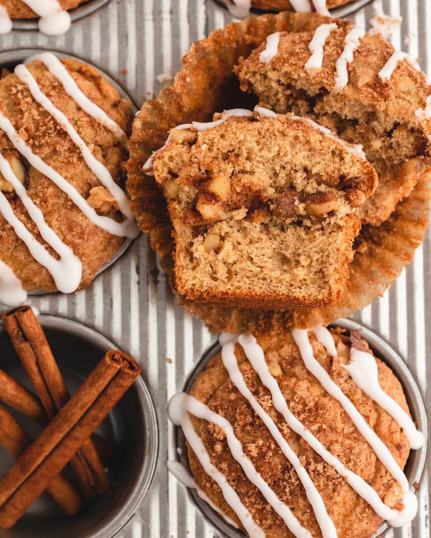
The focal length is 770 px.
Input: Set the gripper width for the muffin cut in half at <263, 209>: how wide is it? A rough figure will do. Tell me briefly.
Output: The width of the muffin cut in half at <263, 209> is 0.07 m.
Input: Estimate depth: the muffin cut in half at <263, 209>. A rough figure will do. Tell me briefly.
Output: The camera sees the muffin cut in half at <263, 209> at a depth of 0.24 m.
